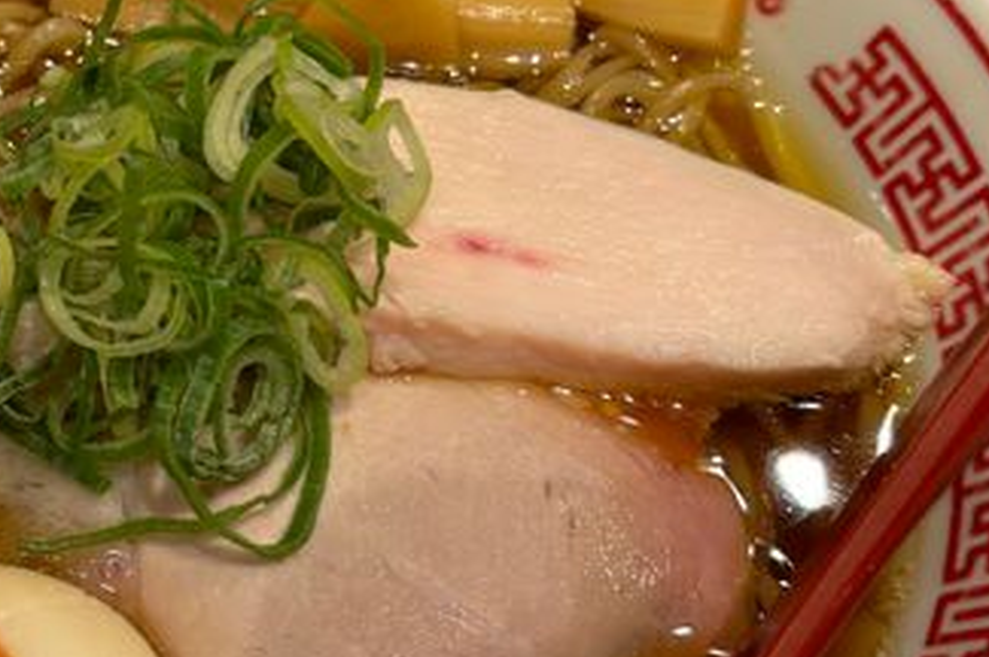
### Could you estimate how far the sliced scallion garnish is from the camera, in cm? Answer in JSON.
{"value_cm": 25.7}

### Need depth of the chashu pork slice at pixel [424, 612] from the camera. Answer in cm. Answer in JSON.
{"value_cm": 25.6}

